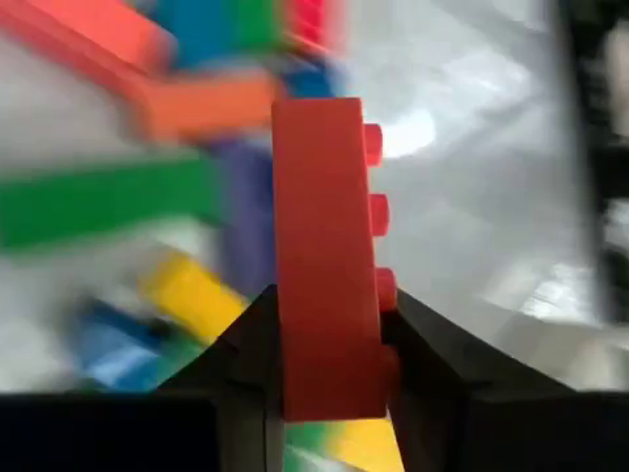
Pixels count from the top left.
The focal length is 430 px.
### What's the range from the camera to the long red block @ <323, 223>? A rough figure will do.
approximately 9 cm

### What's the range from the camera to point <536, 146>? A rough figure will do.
approximately 41 cm

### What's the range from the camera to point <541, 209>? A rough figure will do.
approximately 42 cm

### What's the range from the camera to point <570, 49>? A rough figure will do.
approximately 43 cm

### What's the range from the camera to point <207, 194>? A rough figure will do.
approximately 19 cm

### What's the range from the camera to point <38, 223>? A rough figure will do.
approximately 15 cm

